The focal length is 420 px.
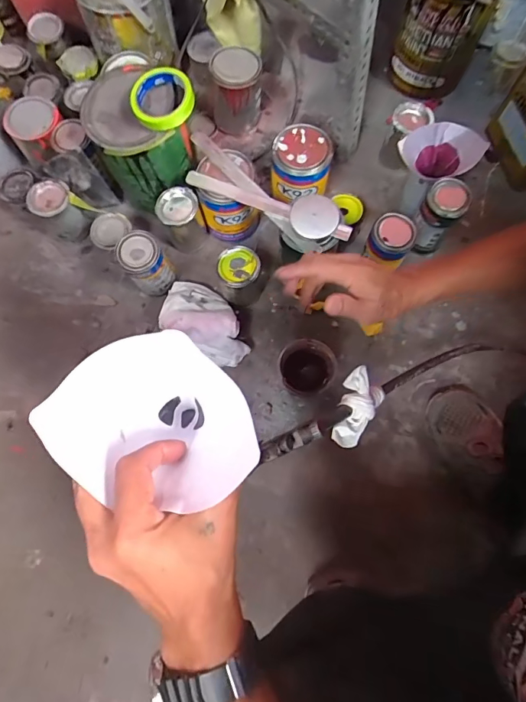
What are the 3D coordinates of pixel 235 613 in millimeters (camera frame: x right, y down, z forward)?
(-17, 162, 262)

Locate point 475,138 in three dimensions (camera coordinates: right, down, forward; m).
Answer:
(0.333, -0.332, 0.663)

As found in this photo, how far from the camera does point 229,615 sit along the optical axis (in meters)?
0.259

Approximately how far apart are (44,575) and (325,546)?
1.492 ft

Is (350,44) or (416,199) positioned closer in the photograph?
(350,44)

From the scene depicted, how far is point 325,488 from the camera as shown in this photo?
0.704m

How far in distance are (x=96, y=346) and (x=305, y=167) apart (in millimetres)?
477

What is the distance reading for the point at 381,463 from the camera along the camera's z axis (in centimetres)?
70.7

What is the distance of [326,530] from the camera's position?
27.03 inches

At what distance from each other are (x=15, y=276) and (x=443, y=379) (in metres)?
0.809

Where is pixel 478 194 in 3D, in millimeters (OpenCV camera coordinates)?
(406, -294, 797)

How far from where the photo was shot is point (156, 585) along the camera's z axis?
243mm

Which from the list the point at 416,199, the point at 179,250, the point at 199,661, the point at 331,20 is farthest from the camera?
the point at 179,250

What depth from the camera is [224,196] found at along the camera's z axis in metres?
0.685

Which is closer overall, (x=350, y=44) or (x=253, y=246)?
(x=350, y=44)

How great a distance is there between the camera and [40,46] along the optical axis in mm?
808

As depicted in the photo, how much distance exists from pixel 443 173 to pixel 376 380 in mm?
359

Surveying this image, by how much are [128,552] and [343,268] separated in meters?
0.333

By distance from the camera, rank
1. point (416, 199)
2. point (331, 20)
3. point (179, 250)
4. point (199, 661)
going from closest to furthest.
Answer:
point (199, 661) → point (331, 20) → point (416, 199) → point (179, 250)

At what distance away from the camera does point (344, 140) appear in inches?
31.37

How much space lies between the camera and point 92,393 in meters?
0.273
